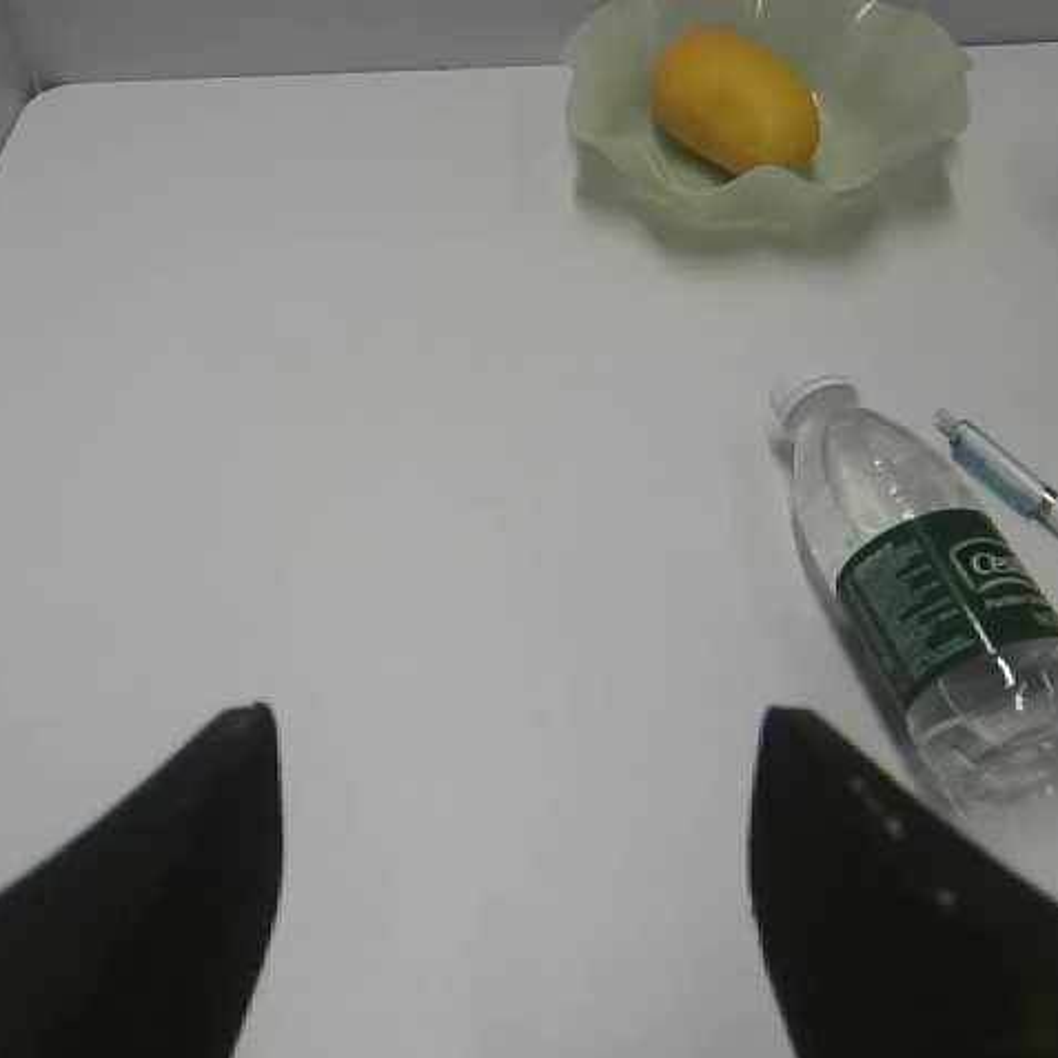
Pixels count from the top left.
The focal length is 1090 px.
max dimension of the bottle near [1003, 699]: 6.5 inches
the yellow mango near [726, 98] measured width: 2.5 inches
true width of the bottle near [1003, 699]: 2.2 inches
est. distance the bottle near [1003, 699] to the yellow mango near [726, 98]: 13.9 inches
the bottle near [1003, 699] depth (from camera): 13.2 inches
